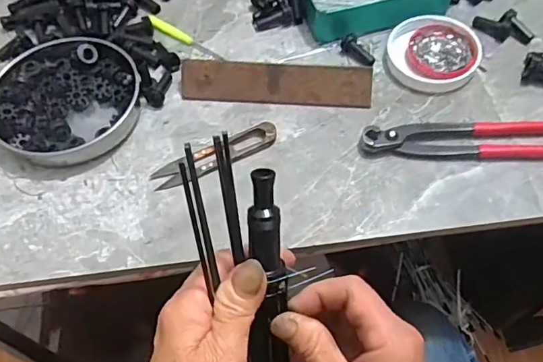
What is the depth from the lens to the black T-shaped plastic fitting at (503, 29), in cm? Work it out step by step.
Edges: (473, 28), (532, 34)
Real span parallel to the image plane ≈ 6.1 cm
Span in pixels = √((532 − 473)² + (34 − 28)²) = 59 px
Focal length ≈ 500 px
Depth = focal length × real span ÷ span in pixels = 500 × 6.1 ÷ 59 = 51.7 cm
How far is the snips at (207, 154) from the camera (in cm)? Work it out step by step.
Edges: (149, 180), (276, 128)
Real span parallel to the image plane ≈ 12.3 cm
Span in pixels = √((276 − 149)² + (180 − 128)²) = 137 px
Depth = focal length × real span ÷ span in pixels = 500 × 12.3 ÷ 137 = 44.9 cm
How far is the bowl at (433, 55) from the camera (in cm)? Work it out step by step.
Edges: (384, 55), (482, 55)
Real span parallel to the image plane ≈ 9.7 cm
Span in pixels = 482 − 384 = 98 px
Depth = focal length × real span ÷ span in pixels = 500 × 9.7 ÷ 98 = 49.5 cm
